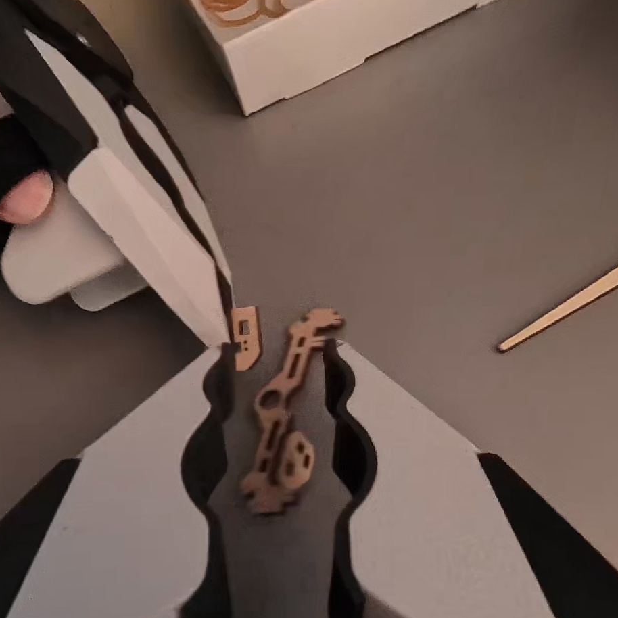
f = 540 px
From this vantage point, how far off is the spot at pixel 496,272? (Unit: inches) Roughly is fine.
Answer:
It's 8 inches away.
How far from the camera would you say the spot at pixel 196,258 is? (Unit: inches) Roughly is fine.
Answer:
About 6 inches from the camera.
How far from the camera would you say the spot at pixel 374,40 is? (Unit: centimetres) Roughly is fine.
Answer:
About 25 centimetres from the camera.
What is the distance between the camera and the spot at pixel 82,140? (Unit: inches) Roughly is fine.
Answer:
Looks like 6 inches.
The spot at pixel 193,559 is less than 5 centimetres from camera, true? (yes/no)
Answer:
no
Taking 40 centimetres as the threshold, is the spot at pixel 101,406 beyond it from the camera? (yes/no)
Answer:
no
